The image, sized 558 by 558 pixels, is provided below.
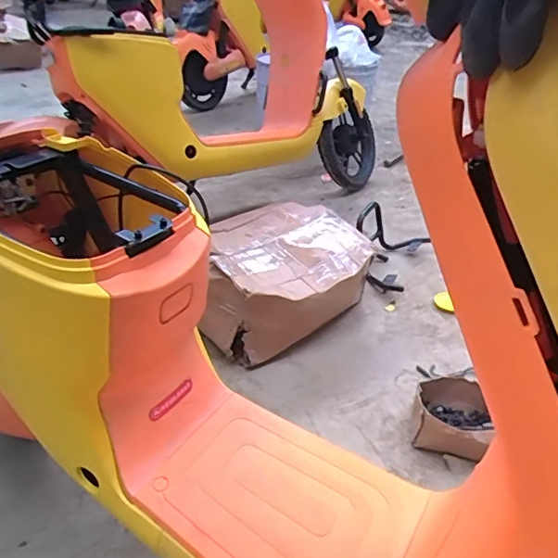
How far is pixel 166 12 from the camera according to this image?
7.577ft

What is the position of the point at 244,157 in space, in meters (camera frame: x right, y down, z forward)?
(-0.101, -0.353, 1.536)

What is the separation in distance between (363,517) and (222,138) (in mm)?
1111

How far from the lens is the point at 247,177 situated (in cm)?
181.3

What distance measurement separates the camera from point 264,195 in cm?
178.8

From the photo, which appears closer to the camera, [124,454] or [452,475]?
[124,454]

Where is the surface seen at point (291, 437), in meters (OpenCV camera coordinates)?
(0.019, 0.236, 0.793)

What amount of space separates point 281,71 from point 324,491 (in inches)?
47.51

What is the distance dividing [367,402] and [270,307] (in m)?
0.297

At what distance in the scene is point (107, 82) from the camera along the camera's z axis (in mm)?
1258

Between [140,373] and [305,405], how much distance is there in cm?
52.8

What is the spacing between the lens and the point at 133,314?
606 millimetres

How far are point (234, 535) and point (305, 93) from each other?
4.137ft

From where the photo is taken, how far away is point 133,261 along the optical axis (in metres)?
0.603

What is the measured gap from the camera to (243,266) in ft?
3.869

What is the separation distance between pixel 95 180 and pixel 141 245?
21.2 centimetres

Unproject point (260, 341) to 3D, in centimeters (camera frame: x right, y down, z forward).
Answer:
(-4.0, 13.9, 118.0)

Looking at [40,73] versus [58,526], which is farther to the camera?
[40,73]

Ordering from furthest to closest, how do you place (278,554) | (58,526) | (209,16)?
(209,16), (58,526), (278,554)

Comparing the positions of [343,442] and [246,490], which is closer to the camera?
[246,490]

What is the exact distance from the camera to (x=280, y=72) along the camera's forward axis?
153.3cm

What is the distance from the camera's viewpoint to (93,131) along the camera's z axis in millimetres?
1264

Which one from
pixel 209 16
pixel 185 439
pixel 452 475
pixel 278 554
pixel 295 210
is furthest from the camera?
pixel 209 16
